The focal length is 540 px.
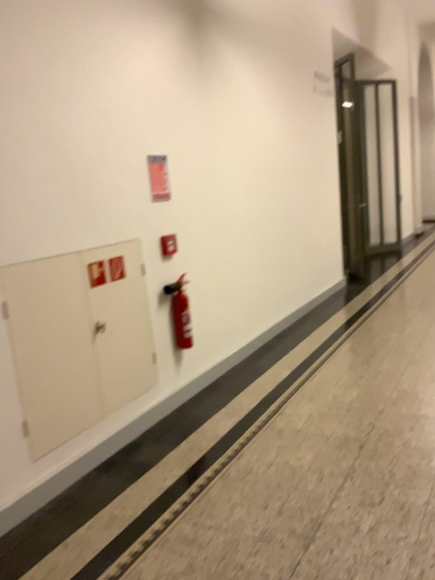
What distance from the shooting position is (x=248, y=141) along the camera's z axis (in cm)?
479

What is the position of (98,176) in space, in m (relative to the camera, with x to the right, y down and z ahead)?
(-0.69, -0.66, 3.15)

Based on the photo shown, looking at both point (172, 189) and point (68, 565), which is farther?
point (172, 189)

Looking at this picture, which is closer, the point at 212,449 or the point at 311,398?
the point at 212,449

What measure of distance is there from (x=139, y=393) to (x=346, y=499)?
153 cm

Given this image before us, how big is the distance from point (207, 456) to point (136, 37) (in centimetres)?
258

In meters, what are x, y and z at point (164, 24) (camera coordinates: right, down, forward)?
(-0.36, -1.81, 3.68)

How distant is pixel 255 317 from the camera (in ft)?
16.2

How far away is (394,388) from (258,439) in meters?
1.13

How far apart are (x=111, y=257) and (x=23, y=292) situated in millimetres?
689

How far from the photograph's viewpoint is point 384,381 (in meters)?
3.84

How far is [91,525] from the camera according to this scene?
8.16ft

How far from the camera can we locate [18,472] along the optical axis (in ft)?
8.70

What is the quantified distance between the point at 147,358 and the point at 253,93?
8.72ft

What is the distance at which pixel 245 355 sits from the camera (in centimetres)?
469

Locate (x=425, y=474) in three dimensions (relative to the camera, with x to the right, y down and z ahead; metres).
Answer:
(1.00, 0.89, 2.63)

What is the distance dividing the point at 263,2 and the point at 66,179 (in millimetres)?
3115

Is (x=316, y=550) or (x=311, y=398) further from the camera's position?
(x=311, y=398)

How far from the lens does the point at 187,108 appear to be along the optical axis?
398 cm

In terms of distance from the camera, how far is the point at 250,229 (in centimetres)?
484

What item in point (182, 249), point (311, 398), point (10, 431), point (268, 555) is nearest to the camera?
point (268, 555)

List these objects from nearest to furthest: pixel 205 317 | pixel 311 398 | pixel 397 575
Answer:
pixel 397 575, pixel 311 398, pixel 205 317

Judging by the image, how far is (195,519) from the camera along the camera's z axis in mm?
2444
